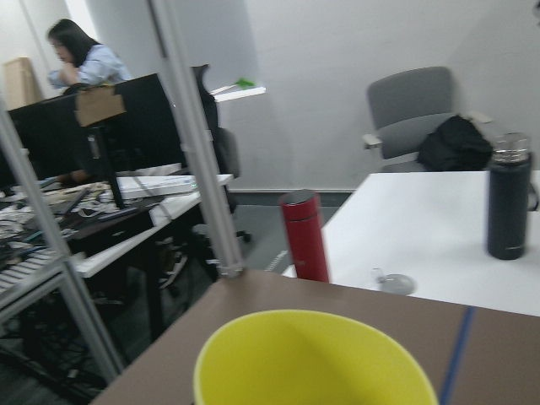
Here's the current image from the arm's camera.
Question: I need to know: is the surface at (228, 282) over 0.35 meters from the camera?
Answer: Yes

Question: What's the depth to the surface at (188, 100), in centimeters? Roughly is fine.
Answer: It's 68 centimeters away.

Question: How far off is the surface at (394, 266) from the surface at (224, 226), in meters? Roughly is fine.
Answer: Around 0.36 meters, point to point.

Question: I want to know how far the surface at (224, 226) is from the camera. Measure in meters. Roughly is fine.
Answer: That's 0.75 meters.

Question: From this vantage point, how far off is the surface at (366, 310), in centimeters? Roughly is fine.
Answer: Around 61 centimeters.

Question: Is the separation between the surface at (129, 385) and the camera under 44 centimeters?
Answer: No

